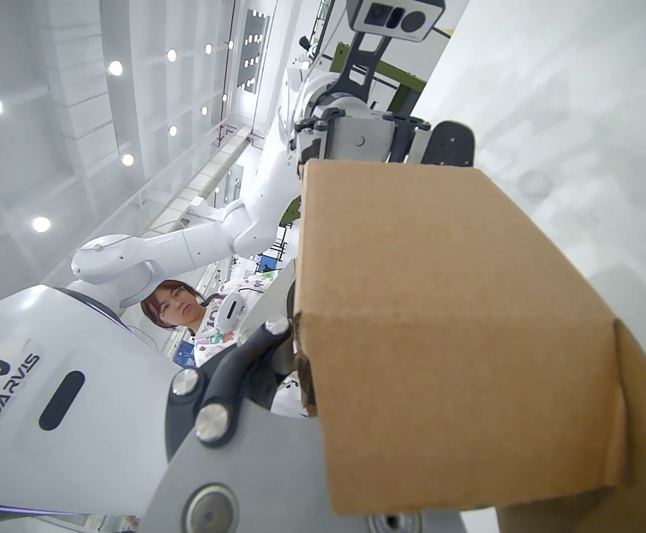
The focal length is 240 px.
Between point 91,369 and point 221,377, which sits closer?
point 221,377

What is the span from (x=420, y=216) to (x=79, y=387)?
1.400 ft

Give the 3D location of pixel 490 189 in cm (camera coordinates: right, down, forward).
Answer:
(7.0, -2.5, 9.6)

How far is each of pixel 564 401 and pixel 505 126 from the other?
0.28 metres

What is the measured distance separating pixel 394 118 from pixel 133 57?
5.22 m

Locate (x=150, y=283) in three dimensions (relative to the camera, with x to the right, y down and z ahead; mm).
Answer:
(-349, 71, 484)

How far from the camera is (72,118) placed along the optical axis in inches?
121.79

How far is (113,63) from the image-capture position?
3.33 meters

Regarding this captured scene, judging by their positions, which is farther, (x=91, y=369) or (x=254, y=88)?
(x=254, y=88)

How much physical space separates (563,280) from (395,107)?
108.9cm

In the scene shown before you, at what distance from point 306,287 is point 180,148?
6.19m

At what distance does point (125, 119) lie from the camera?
3865 millimetres

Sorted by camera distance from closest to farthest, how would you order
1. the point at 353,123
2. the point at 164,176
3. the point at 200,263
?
the point at 353,123 < the point at 200,263 < the point at 164,176

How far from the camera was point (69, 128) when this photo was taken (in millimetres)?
3118

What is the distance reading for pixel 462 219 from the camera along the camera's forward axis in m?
0.08

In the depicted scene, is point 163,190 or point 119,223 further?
point 163,190

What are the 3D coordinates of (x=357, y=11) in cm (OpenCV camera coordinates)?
(2.8, -17.2, 16.5)

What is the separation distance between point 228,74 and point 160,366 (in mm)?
6765

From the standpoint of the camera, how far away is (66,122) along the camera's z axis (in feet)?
10.07

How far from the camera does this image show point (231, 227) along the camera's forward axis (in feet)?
1.67

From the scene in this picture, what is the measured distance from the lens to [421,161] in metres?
0.20

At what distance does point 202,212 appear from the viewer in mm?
4770

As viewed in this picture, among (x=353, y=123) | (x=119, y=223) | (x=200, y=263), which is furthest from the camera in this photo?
(x=119, y=223)
